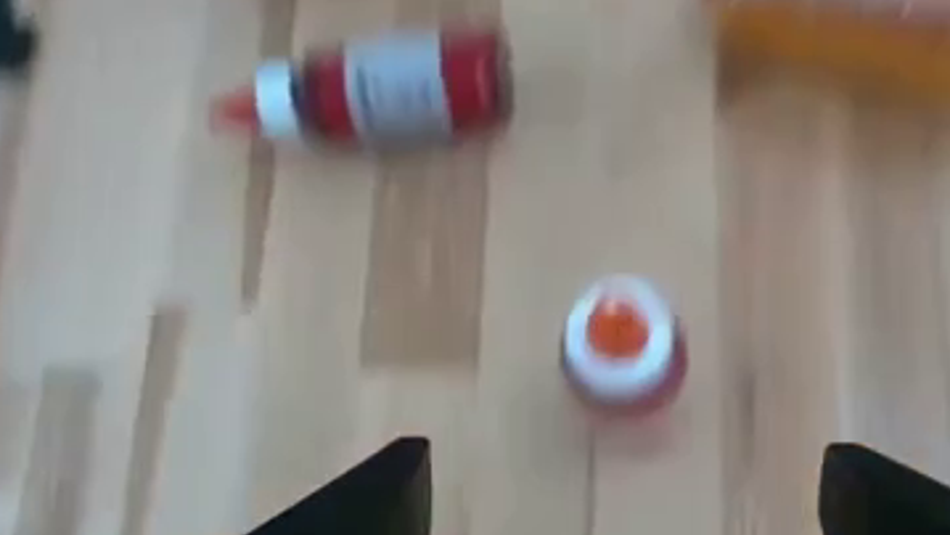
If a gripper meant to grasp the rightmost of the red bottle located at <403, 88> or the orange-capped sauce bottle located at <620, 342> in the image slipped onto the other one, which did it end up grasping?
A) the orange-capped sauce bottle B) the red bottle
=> B
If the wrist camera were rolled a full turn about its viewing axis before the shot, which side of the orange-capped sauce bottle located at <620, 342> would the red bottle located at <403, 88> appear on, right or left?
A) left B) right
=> A
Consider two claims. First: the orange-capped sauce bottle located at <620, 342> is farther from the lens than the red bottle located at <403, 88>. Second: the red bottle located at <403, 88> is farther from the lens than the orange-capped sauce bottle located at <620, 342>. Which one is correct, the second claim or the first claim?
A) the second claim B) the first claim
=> A
